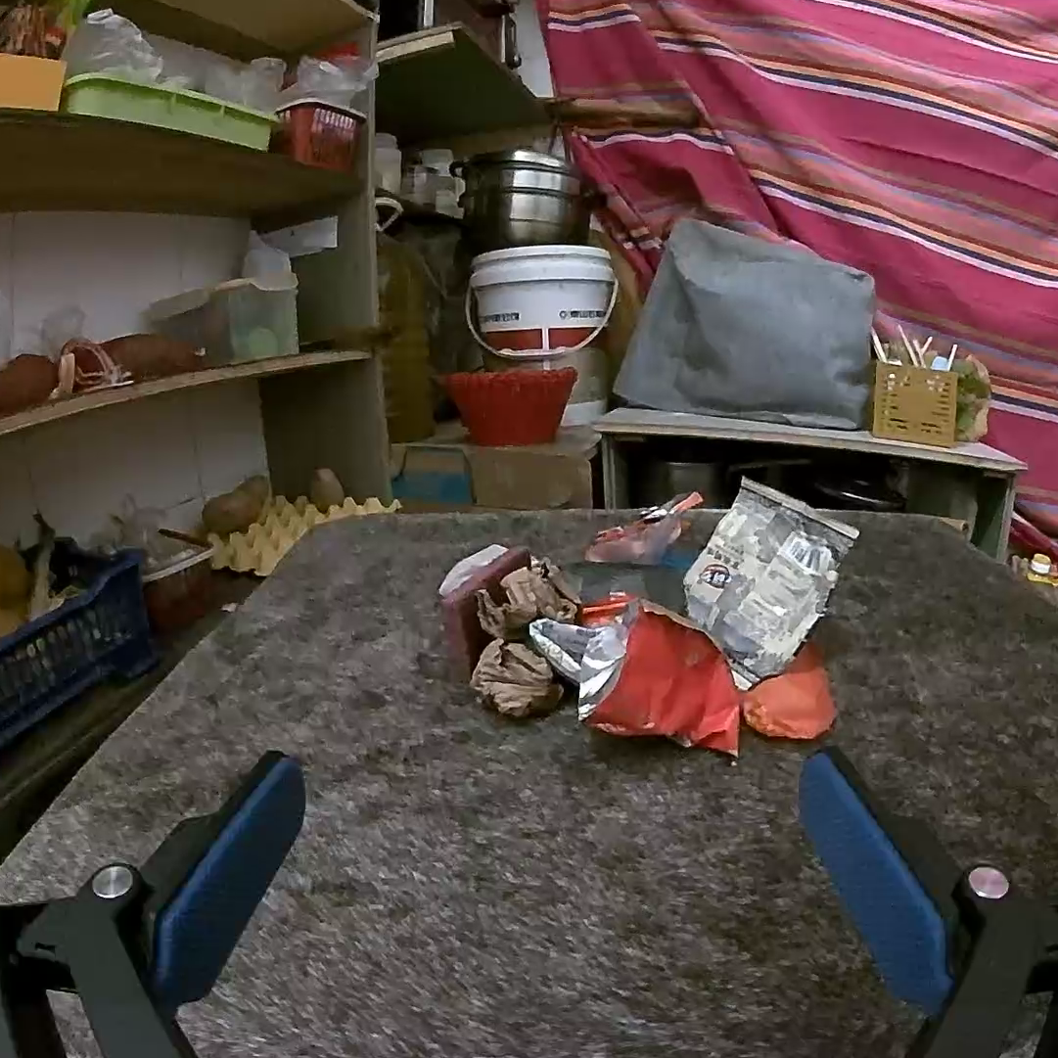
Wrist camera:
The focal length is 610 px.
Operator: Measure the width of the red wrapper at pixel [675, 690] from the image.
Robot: 5.2 centimetres.
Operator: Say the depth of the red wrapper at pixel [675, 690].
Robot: 27.8 centimetres.
